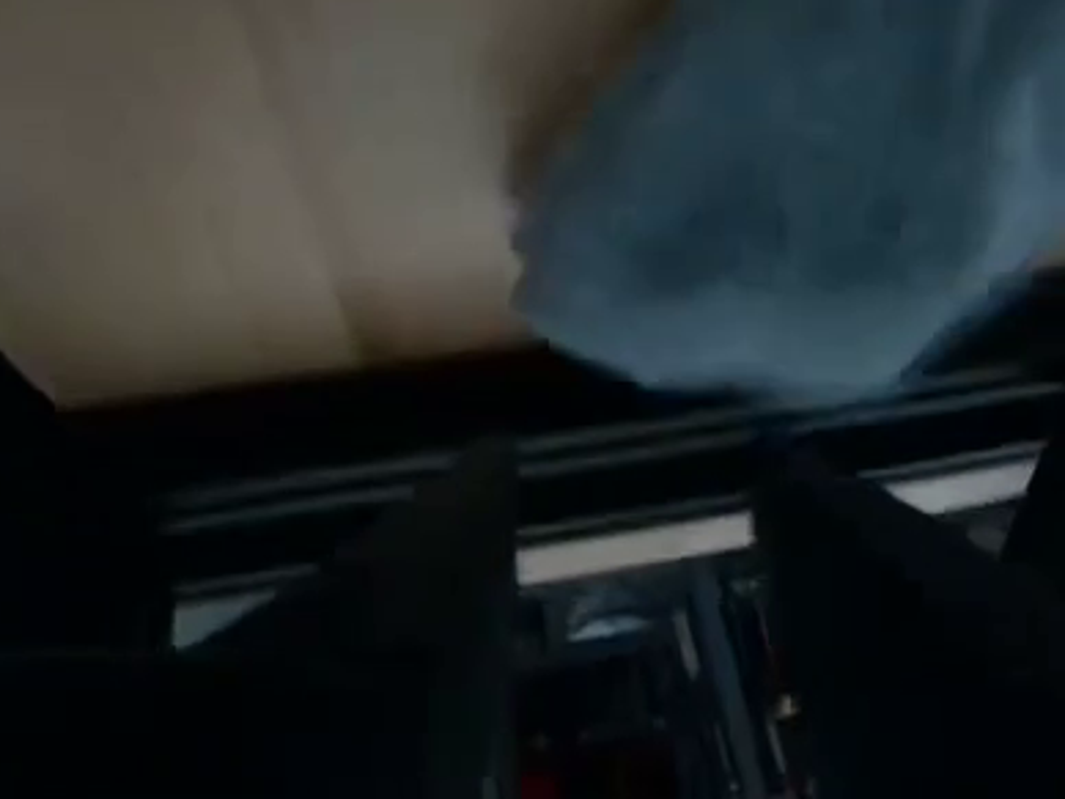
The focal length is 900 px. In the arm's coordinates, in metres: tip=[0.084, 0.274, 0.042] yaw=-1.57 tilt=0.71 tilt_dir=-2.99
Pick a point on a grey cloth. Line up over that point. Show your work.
Grey cloth: pixel (844, 72)
Spot straight below the gripper: (586, 179)
Offset right in the image ≈ 0.034 m
Offset up in the image ≈ 0.017 m
Image right, in the arm's axes = (cos(yaw), sin(yaw)) = (cos(-1.57), sin(-1.57)) = (0.001, -1.000)
Image up, in the arm's axes = (-sin(yaw), cos(yaw)) = (1.000, 0.001)
Move = offset right × image right + offset up × image up = 0.034 × (0.001, -1.000) + 0.017 × (1.000, 0.001) = (0.017, -0.034) m
Target = tip + move = (0.084, 0.274) + (0.017, -0.034) = (0.101, 0.240) m
Length of the move = √(0.017² + (-0.034)²) = 0.038 m
Already lined up (within 0.02 m)? 0.038 ≥ 0.02, so no
